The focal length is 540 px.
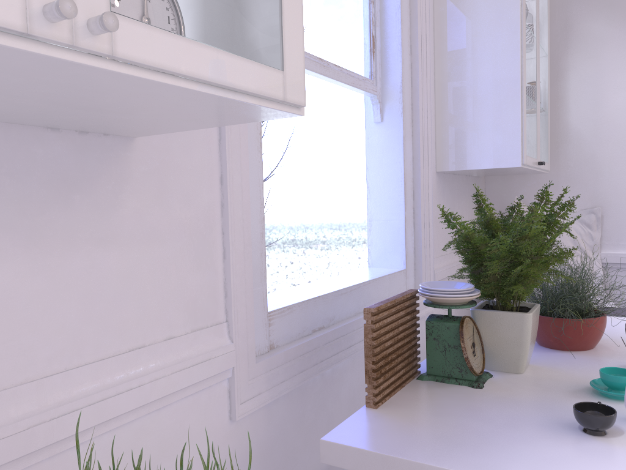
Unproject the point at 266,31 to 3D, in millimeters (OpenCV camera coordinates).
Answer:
(-63, -279, 745)

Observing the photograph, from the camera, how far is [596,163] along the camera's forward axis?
3.07 metres

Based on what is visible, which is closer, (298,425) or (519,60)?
(298,425)

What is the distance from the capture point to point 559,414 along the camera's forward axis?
120cm

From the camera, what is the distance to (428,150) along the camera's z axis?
2.47 meters

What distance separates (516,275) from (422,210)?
103cm

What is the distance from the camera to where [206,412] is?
123cm

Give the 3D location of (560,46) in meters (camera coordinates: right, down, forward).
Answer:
(1.43, -1.09, 3.12)

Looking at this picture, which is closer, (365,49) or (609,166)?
(365,49)

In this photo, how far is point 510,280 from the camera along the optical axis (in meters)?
1.43

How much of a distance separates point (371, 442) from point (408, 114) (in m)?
1.63

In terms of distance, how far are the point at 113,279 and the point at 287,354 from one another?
629mm

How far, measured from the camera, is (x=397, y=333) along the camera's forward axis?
1.39m

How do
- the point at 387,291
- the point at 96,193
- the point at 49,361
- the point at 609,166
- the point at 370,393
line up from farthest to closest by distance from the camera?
1. the point at 609,166
2. the point at 387,291
3. the point at 370,393
4. the point at 96,193
5. the point at 49,361

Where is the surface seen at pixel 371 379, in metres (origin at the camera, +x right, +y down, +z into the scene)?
(0.14, 0.34, 1.26)

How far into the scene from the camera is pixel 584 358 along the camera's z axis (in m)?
1.60

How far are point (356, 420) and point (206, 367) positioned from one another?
35cm

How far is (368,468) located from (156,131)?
75 cm

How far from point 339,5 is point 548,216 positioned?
3.72 feet

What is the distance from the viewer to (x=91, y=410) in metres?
0.94

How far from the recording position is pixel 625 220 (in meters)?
3.01

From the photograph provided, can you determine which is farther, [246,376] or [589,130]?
[589,130]

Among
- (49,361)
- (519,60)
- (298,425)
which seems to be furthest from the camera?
(519,60)
